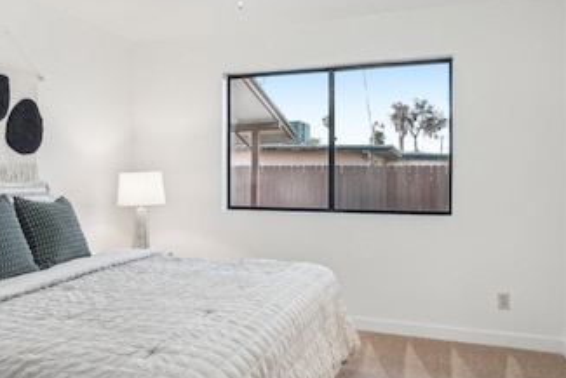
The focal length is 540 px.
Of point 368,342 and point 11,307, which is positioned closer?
point 11,307

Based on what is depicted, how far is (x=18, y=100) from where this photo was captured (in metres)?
3.25

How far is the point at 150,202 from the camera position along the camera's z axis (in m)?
4.16

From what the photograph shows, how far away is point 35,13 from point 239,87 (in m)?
1.80

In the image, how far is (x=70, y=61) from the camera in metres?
3.77

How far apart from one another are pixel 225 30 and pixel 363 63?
114 centimetres

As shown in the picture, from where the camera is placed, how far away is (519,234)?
154 inches

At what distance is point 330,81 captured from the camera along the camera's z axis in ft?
14.2

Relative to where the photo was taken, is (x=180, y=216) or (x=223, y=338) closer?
(x=223, y=338)

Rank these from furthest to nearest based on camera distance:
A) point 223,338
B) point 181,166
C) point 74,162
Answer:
point 181,166 → point 74,162 → point 223,338

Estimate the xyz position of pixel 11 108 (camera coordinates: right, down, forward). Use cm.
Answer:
(-172, -51, 319)

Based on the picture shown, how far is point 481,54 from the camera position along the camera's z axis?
3.90 metres

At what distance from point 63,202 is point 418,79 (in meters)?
2.71

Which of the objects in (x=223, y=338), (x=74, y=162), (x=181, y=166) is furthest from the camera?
(x=181, y=166)

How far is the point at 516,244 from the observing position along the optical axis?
154 inches

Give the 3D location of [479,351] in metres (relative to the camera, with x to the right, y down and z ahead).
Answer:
(1.26, 1.05, 3.84)

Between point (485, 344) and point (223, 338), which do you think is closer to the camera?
point (223, 338)

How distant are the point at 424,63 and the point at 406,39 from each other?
0.23m

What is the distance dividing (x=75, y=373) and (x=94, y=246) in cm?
276

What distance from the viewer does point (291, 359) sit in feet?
6.72

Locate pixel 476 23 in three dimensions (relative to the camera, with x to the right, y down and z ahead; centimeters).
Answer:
(131, -115, 389)

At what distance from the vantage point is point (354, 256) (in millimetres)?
4202

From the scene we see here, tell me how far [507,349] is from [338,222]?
1365mm
